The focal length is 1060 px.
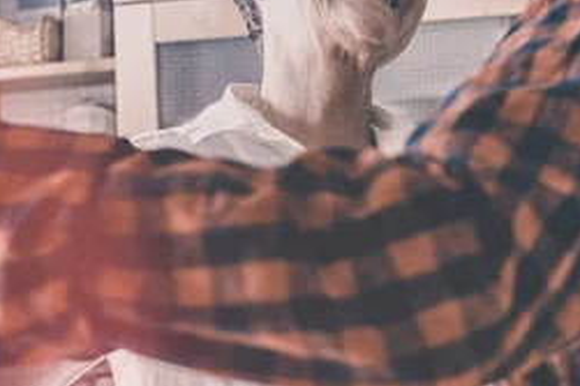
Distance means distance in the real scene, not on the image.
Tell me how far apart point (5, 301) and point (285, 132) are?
3.11 feet

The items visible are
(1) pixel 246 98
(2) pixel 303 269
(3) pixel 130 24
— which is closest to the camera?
(2) pixel 303 269

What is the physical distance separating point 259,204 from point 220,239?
0.02 m

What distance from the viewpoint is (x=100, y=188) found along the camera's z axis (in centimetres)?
46

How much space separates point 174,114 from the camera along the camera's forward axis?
2540 mm

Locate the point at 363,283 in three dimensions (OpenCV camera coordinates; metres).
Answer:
(0.03, 0.04, 0.43)

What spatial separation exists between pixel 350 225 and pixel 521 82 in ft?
0.34

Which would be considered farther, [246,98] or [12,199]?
[246,98]

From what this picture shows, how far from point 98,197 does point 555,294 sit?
0.65ft

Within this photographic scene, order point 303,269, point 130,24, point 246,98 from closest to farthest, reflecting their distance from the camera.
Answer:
point 303,269 → point 246,98 → point 130,24

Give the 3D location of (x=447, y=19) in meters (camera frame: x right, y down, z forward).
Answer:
(0.36, -0.39, 2.39)

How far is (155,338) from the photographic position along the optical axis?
45 cm

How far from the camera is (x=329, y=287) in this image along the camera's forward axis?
0.43 meters

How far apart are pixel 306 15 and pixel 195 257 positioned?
97 centimetres

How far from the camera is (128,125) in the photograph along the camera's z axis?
101 inches

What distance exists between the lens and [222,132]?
53.0 inches

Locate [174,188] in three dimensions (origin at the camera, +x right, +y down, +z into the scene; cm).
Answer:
(-5, 0, 45)

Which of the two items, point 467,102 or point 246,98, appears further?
point 246,98

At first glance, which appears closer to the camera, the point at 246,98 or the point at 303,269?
the point at 303,269

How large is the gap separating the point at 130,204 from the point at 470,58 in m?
2.03

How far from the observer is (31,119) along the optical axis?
10.2ft

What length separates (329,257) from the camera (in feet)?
1.41

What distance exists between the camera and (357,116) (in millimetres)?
1420
